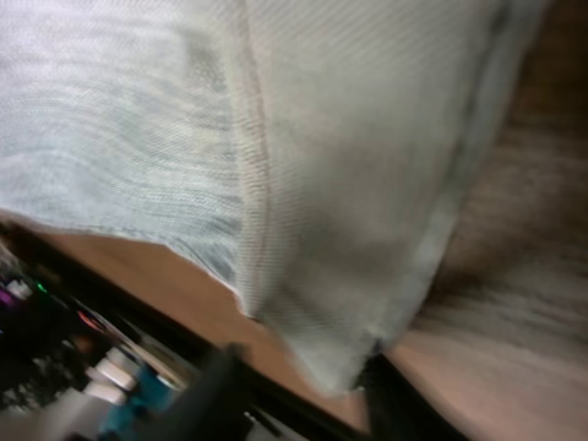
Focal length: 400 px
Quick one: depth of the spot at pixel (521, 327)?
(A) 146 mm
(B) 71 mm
(B) 71 mm
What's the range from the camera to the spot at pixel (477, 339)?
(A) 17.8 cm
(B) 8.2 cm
(B) 8.2 cm
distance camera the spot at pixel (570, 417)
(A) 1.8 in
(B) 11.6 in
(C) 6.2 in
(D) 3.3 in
(D) 3.3 in
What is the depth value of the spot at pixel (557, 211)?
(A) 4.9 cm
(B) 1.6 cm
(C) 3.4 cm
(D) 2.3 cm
(A) 4.9 cm
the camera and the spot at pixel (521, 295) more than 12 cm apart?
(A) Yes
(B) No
(B) No
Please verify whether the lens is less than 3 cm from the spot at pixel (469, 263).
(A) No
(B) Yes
(A) No
